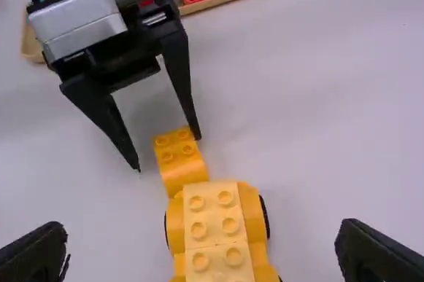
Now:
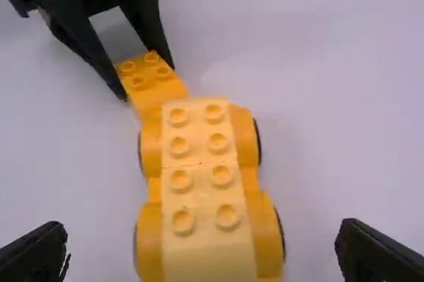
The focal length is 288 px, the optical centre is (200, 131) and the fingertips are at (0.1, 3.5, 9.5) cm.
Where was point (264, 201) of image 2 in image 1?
[272, 275]
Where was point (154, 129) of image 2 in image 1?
[178, 208]
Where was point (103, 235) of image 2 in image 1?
out of view
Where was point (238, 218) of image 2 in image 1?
out of view
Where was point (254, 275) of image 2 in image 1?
out of view
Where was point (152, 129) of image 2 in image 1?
[176, 208]
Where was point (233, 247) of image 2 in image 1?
out of view
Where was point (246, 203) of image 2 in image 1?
[255, 281]
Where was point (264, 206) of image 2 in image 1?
[272, 281]
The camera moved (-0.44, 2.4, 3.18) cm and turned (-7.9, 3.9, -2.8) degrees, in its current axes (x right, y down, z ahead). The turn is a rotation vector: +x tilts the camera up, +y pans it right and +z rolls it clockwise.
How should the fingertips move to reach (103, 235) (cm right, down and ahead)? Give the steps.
Same point in image 1: out of view, so can't triangulate
Depth by eye ≈ 14.5 cm
Right of the camera = (x − centre x) × depth / focal length = (103 − 200) × 14.5 / 288 = -4.9 cm
Down from the camera = (y − centre y) × depth / focal length = (235 − 131) × 14.5 / 288 = 5.2 cm
From the fingertips = (right, down, depth) − fingertips = (-4.9, 5.2, 14.5) − (0.1, 3.5, 9.5) = (-5.0, 1.7, 5.0) cm
Between the fingers? no
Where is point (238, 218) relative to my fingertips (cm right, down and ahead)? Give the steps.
Same point in image 1: out of view, so can't triangulate
Depth by eye ≈ 10.3 cm
Right of the camera = (x − centre x) × depth / focal length = (238 − 200) × 10.3 / 288 = 1.4 cm
Down from the camera = (y − centre y) × depth / focal length = (218 − 131) × 10.3 / 288 = 3.1 cm
From the fingertips = (right, down, depth) − fingertips = (1.4, 3.1, 10.3) − (0.1, 3.5, 9.5) = (1.3, -0.4, 0.8) cm
Between the fingers? maybe
